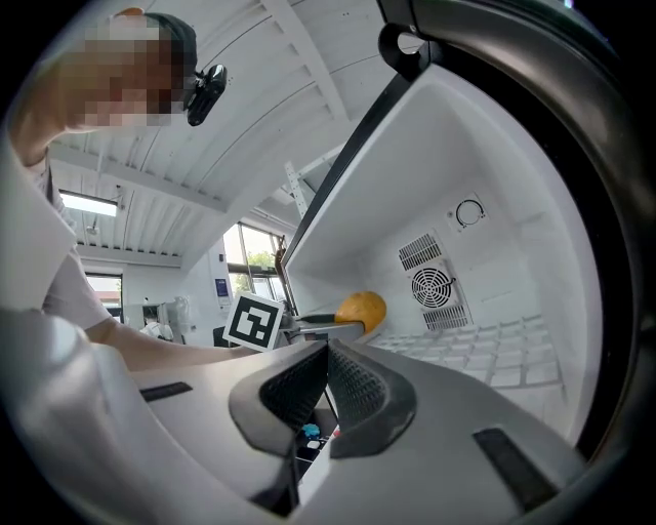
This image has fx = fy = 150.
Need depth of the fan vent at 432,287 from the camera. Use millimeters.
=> 260 millimeters
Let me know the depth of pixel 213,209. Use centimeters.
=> 170.2 centimeters
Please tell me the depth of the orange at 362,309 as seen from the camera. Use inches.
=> 9.3 inches
